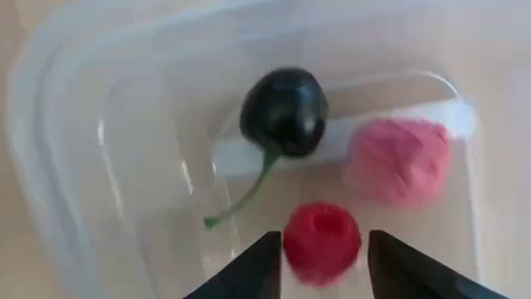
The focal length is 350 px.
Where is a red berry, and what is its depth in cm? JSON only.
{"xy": [321, 242], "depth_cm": 10.1}
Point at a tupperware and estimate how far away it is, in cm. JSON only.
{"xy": [74, 118], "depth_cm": 10.9}
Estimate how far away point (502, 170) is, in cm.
10.6
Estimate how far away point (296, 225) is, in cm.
10.3
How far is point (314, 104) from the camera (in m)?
0.091
